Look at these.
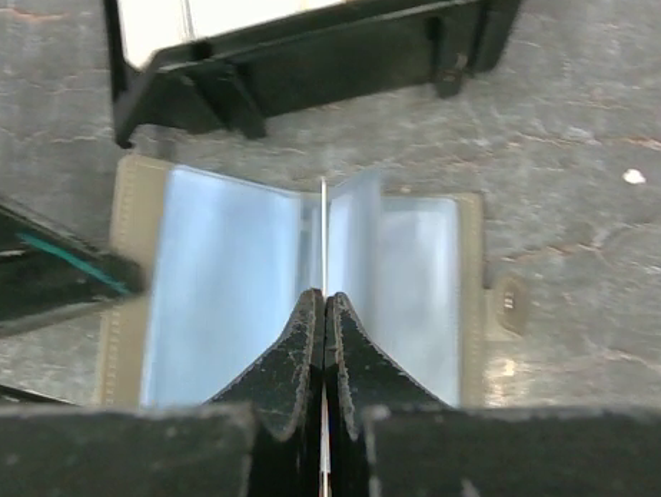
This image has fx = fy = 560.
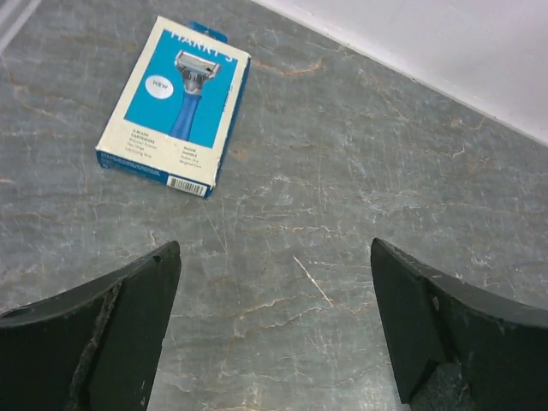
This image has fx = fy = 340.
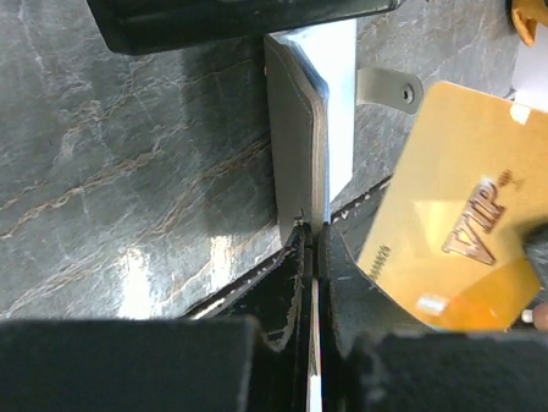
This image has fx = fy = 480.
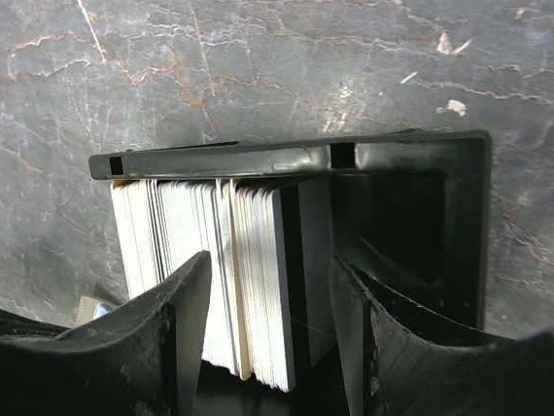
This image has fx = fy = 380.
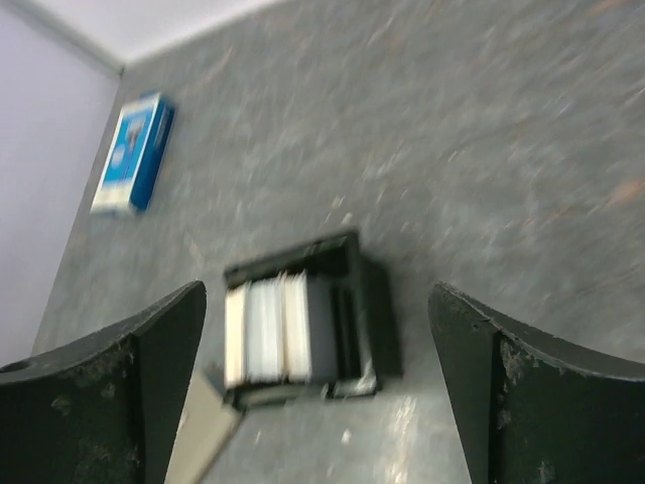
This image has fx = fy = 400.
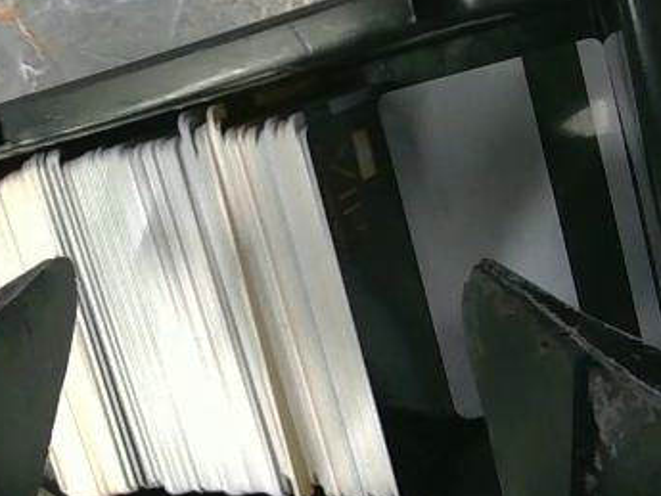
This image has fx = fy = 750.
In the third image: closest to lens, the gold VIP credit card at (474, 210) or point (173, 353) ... point (173, 353)
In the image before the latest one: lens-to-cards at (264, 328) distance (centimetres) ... 35.1
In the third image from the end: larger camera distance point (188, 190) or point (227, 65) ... point (227, 65)
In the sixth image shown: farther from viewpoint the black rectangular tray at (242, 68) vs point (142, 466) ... point (142, 466)
